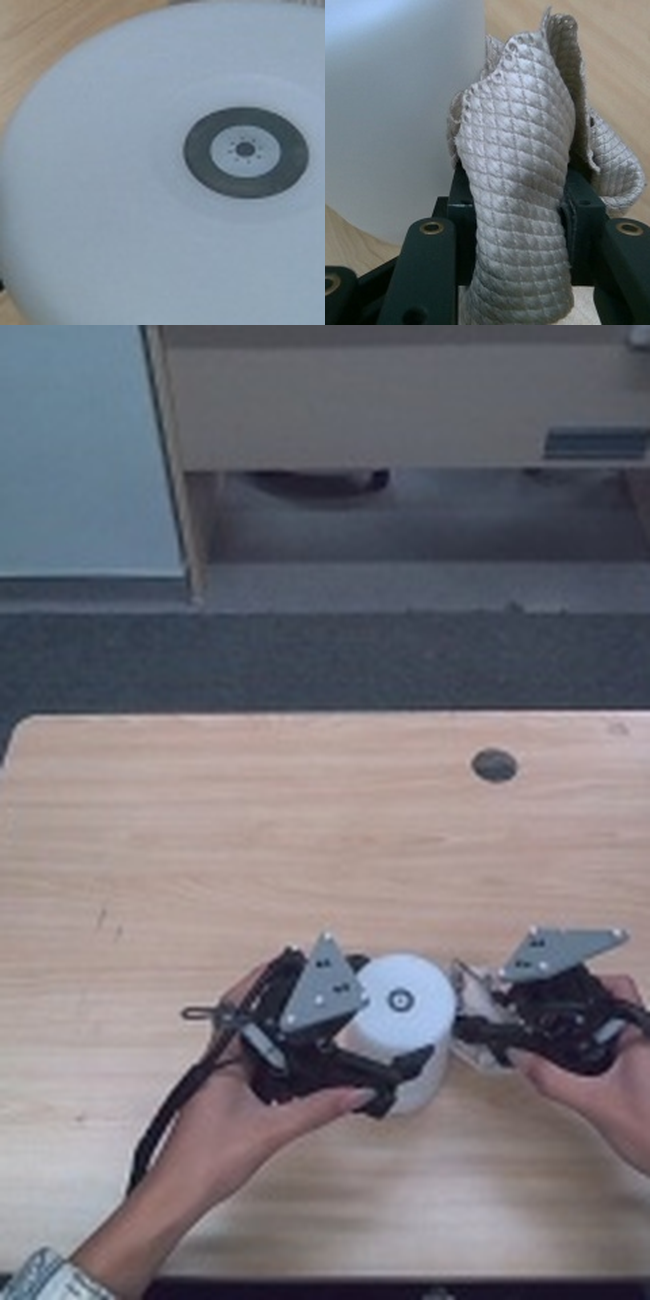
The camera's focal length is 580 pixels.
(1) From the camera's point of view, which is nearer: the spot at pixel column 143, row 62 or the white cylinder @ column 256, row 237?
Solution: The white cylinder @ column 256, row 237
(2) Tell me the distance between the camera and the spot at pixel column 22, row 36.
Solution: Roughly 30.6 cm
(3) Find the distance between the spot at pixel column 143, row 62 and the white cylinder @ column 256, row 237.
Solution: Roughly 3.5 cm
